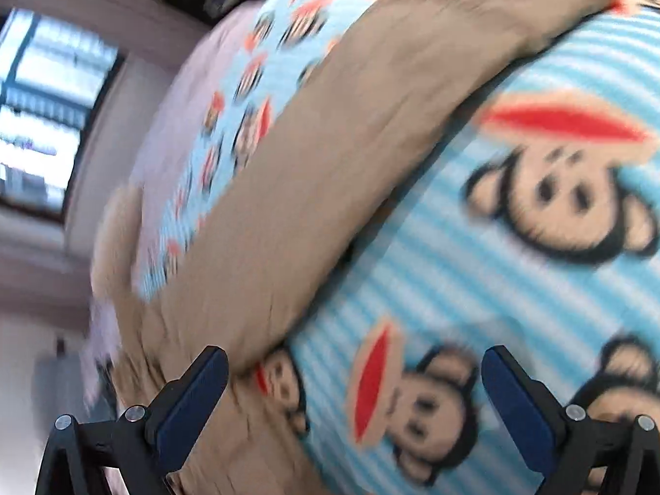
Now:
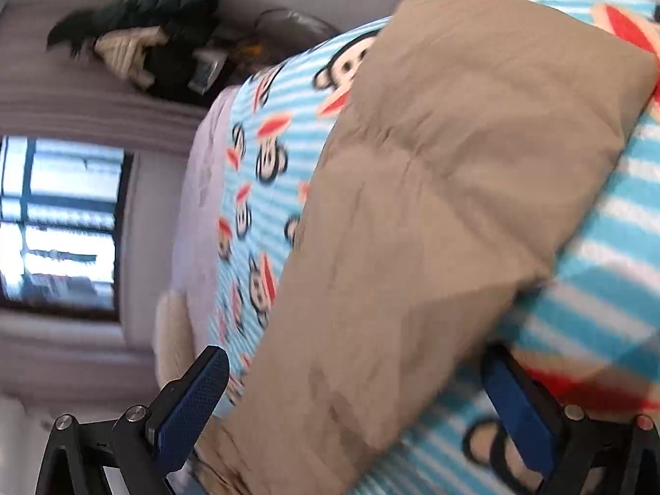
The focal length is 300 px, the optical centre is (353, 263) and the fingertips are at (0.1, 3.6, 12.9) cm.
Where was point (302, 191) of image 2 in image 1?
[330, 44]
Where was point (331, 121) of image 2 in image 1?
[372, 2]
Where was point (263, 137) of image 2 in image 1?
[299, 15]
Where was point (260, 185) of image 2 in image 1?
[280, 52]
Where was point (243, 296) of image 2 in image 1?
[222, 156]
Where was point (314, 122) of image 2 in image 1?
[355, 3]
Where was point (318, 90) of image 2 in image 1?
out of view
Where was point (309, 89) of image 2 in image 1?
out of view
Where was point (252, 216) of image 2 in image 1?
[261, 78]
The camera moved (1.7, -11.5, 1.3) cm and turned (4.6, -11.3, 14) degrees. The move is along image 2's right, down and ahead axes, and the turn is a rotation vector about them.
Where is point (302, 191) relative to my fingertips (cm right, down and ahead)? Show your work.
Match in image 1: (330, 44)
Lens distortion: too large to triangulate
Depth: about 22.1 cm
Right of the camera: about -3.9 cm
Down from the camera: about -5.4 cm
Offset = (right, down, depth) - fingertips = (-3.9, -5.4, 22.1) - (0.1, 3.6, 12.9) = (-4.0, -9.0, 9.2) cm
If I closed now, would that point be between the fingertips? no
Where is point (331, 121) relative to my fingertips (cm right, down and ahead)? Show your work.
Match in image 1: (372, 2)
Lens distortion: too large to triangulate
Depth: about 19.0 cm
Right of the camera: about -1.5 cm
Down from the camera: about -9.7 cm
Offset = (right, down, depth) - fingertips = (-1.5, -9.7, 19.0) - (0.1, 3.6, 12.9) = (-1.6, -13.3, 6.1) cm
If I closed now, would that point be between the fingertips? no
